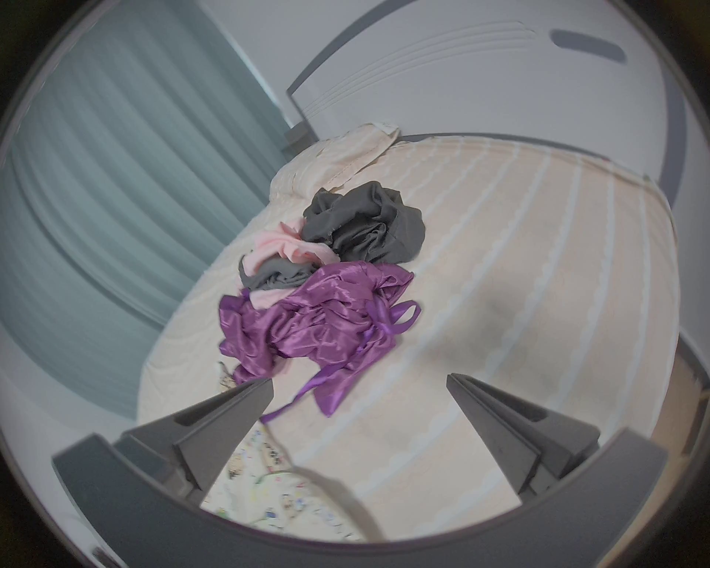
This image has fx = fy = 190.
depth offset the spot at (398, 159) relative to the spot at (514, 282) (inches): 13.0
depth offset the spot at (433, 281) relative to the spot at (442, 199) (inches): -3.4
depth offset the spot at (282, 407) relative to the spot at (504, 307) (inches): 2.4
